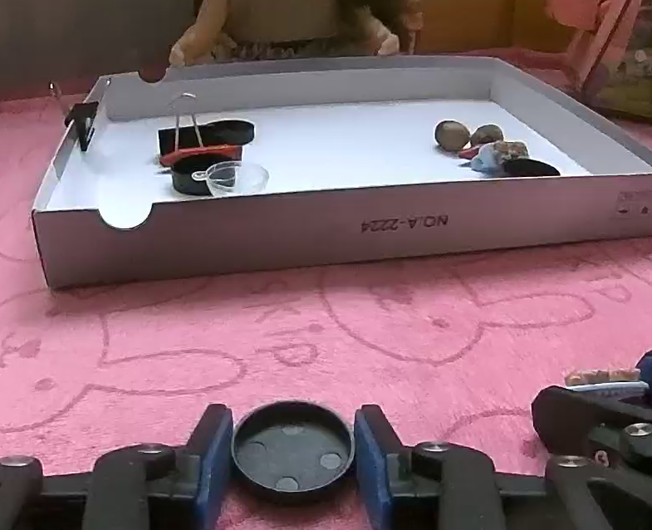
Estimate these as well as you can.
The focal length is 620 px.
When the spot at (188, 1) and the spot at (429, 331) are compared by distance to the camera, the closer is the spot at (429, 331).
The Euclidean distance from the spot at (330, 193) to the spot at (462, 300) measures 65 millimetres.
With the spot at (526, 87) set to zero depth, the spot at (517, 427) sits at -234 millimetres.
